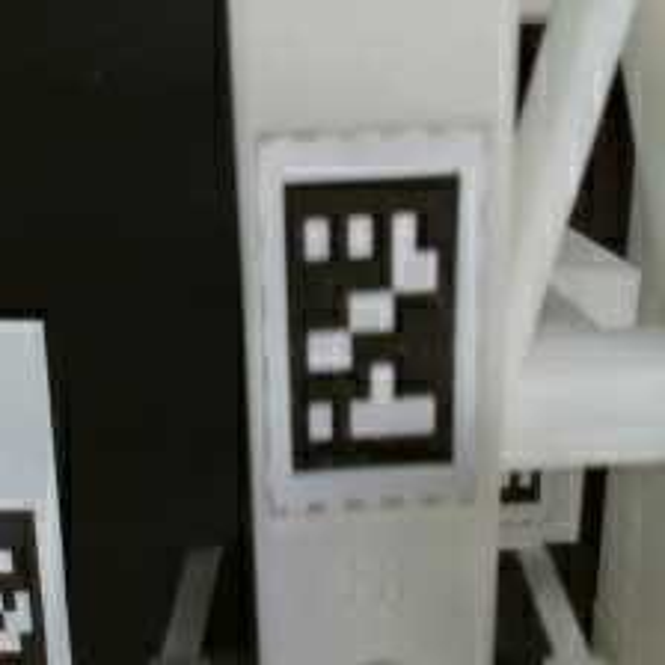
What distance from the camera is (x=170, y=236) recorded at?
7.81 inches

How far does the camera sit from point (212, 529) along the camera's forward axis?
0.720 ft

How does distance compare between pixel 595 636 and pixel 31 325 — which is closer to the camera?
pixel 31 325

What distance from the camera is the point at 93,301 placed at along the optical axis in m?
0.20

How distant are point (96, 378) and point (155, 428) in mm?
28

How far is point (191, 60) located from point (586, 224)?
0.17m

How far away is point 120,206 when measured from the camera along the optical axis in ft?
0.64

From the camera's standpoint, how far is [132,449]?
212mm

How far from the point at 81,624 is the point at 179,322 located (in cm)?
9.9

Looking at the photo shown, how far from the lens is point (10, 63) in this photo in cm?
18.5

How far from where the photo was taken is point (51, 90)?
0.616 feet

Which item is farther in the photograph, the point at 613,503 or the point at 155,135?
the point at 613,503

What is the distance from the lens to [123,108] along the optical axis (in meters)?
0.19

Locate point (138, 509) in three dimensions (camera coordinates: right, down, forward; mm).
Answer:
(-92, 47, 216)

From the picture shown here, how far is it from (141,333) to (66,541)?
6.8 centimetres

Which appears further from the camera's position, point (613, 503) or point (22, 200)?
point (613, 503)

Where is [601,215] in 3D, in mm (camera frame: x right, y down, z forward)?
(112, -27, 200)

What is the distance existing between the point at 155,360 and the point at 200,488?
0.127 feet

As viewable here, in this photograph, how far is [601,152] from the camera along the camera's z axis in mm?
196

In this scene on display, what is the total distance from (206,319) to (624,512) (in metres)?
0.19

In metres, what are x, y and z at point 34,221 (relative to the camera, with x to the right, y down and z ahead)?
(-0.126, -0.025, 0.195)
